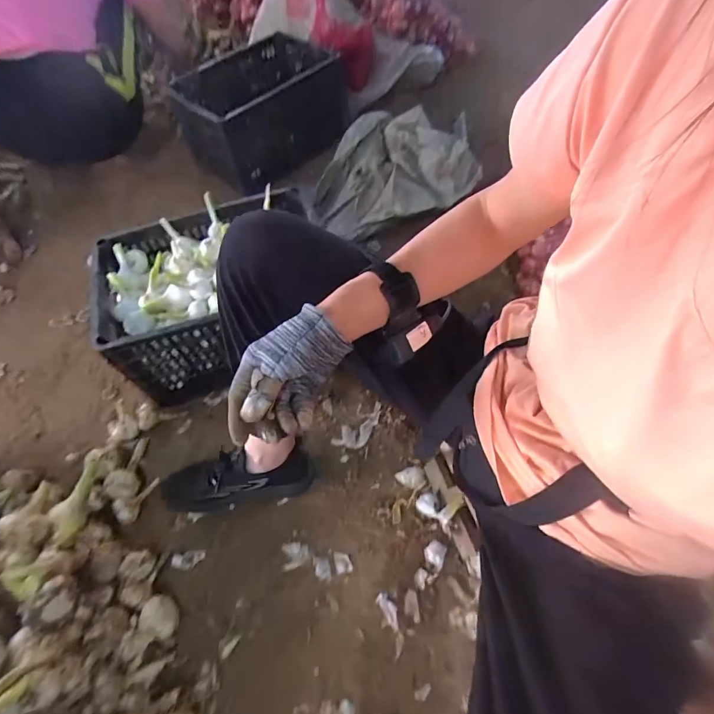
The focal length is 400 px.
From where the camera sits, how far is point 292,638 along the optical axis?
616 mm

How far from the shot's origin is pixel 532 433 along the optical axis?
388mm

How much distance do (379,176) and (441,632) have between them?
3.617 ft

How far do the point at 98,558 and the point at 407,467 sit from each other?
0.536 meters

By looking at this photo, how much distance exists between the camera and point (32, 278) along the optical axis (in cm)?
134.1

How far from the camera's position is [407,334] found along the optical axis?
0.417m

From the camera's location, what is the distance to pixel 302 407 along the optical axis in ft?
1.281

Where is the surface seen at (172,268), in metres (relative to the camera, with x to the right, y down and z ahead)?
(-0.362, -0.173, 0.805)

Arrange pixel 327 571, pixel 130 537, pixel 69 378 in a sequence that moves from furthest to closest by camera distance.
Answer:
1. pixel 69 378
2. pixel 130 537
3. pixel 327 571

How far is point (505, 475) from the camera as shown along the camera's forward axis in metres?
0.411

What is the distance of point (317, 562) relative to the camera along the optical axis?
67.4 cm

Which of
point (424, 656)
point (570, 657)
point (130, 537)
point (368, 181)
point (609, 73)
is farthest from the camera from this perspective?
point (368, 181)

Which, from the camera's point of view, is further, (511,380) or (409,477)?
(409,477)

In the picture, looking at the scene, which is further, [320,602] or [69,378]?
[69,378]

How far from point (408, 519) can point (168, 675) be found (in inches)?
17.11

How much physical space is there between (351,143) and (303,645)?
1.199 meters

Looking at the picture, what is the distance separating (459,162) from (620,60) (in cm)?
98.0

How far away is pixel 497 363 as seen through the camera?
1.474 ft

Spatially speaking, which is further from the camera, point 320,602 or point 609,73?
point 320,602

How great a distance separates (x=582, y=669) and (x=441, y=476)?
1.246ft

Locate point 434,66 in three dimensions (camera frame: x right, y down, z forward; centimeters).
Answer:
(30.4, -113.1, 156.8)

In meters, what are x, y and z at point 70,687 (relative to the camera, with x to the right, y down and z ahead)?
(-0.368, 0.426, 0.518)

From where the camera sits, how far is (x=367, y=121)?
1161 millimetres
